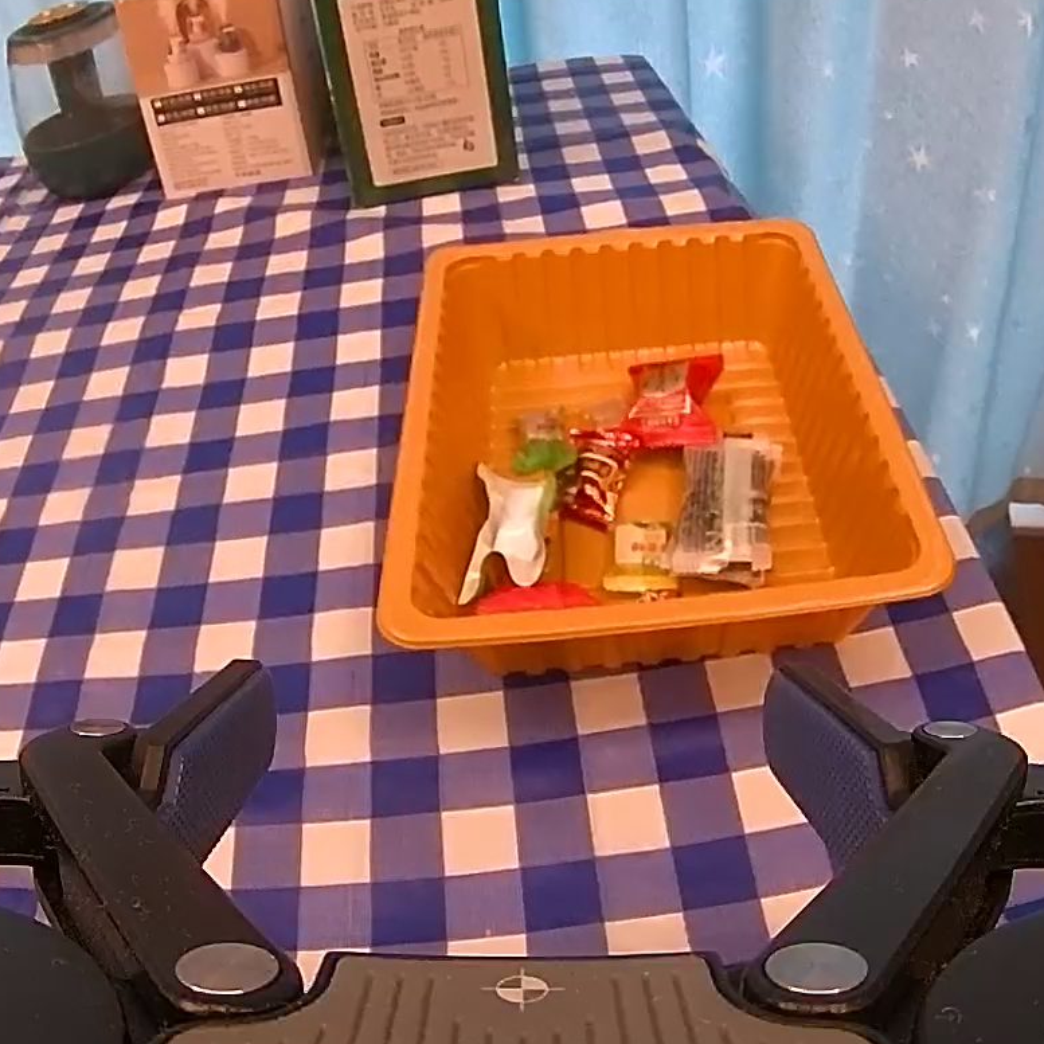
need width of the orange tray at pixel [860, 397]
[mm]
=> My estimate is 214 mm.
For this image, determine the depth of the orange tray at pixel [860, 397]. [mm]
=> 426 mm.
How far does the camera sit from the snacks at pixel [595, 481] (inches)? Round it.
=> Its depth is about 19 in.
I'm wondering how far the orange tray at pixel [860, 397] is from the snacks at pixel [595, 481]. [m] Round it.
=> Best guess: 0.13 m.
